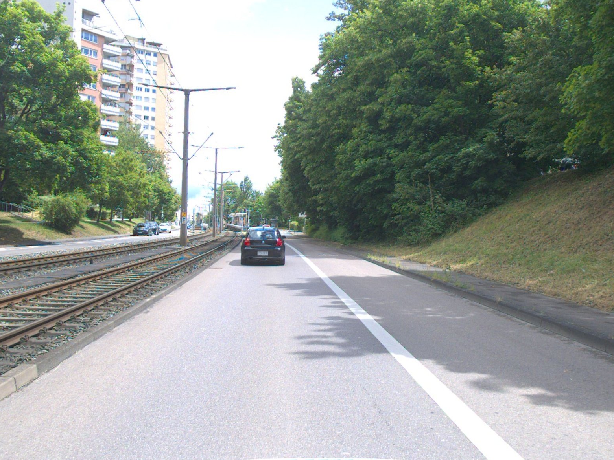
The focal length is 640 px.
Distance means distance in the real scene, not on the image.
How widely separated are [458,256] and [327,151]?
23601 millimetres

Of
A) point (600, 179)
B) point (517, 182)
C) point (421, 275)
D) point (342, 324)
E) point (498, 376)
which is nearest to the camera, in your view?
point (498, 376)

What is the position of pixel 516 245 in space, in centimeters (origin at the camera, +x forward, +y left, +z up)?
(2053, -674, -48)

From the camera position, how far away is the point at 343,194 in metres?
47.2

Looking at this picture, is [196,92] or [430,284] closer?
[430,284]

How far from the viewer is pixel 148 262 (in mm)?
23853

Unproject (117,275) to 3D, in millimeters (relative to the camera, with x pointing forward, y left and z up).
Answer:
(18830, 5649, -1292)

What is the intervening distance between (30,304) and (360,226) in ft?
124

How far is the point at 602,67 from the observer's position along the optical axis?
18.0 meters

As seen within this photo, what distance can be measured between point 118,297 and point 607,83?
47.3ft

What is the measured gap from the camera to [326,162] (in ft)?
150

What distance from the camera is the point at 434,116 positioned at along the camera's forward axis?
3253 centimetres

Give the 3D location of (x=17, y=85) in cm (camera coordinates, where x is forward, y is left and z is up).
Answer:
(3702, 1700, 807)

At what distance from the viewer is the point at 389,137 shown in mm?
36794

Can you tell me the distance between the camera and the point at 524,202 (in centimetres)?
2837

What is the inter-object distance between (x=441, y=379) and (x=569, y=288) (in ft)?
25.3

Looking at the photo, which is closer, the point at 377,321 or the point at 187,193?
the point at 377,321

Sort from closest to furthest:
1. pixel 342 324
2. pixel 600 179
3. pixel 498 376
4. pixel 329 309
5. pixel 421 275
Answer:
pixel 498 376 → pixel 342 324 → pixel 329 309 → pixel 421 275 → pixel 600 179

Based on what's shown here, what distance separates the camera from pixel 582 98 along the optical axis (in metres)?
18.1

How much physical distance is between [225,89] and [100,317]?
34005mm

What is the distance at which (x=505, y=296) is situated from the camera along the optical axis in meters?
12.6

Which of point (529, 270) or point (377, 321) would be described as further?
point (529, 270)

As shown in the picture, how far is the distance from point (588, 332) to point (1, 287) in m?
11.6
